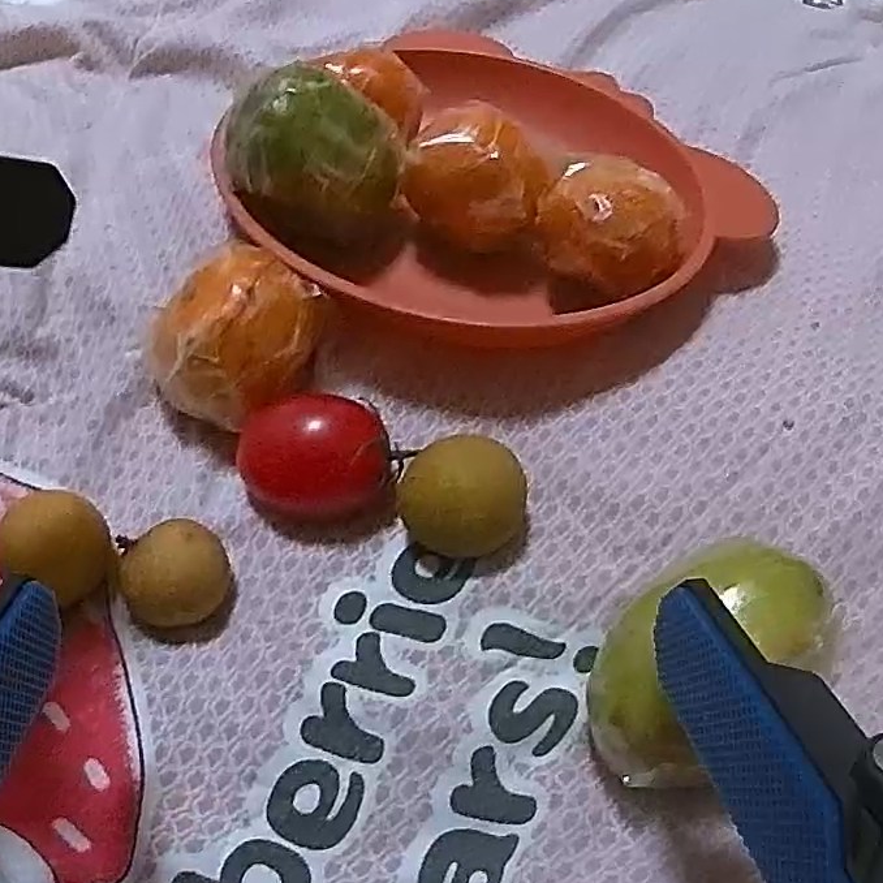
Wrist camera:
Which arrow key, right or left, moves a cursor on this image from the wrapped green apple toward the wrapped pale green fruit at (757, 597)? -> right
If a scanner bar swept this photo starting at its right side, which would it pass over sooner, the wrapped orange at (238, 330) or the wrapped pale green fruit at (757, 597)? -> the wrapped pale green fruit
For a grab at the centre of this view, which way would the grab be too far relative to the wrapped orange at (238, 330), right or left? -> right
Would a depth camera at this viewpoint give the wrapped pale green fruit at (757, 597) a greater depth reading than the wrapped green apple? -> no
